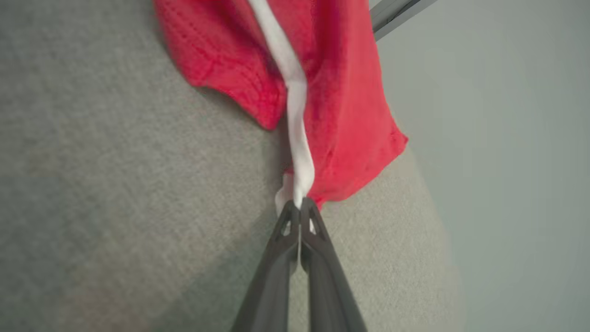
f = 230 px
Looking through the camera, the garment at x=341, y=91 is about 9.4 cm away.
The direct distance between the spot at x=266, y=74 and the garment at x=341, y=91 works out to 3.3 cm.
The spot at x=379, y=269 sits 15.8 cm from the camera.
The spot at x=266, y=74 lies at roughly 9.8 cm from the camera.
